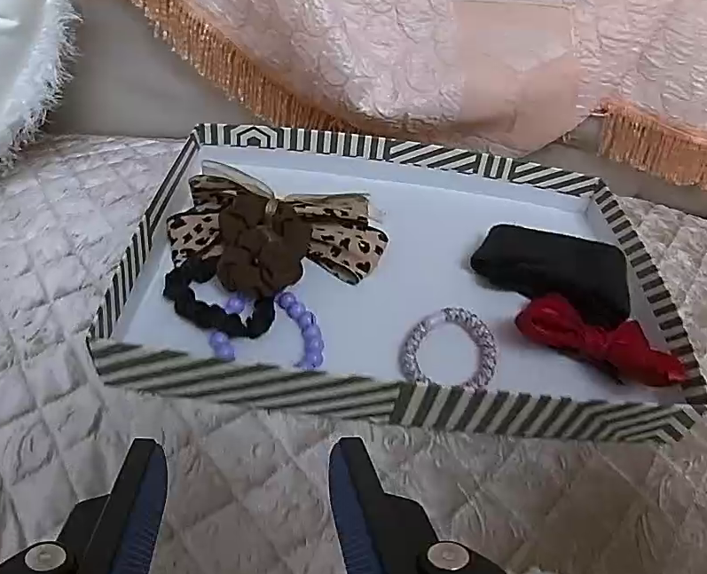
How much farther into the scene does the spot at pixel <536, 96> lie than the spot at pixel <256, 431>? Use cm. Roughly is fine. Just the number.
15
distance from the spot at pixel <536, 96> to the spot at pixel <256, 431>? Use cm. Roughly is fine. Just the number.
33
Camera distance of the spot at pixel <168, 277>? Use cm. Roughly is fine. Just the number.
30
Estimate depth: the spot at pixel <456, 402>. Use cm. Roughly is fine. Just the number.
24
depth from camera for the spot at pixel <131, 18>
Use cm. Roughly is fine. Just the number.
43
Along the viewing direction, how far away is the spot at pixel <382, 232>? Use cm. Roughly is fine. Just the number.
35
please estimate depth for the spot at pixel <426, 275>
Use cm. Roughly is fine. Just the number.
35
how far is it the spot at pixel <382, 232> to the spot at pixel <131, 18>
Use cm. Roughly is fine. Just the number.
31
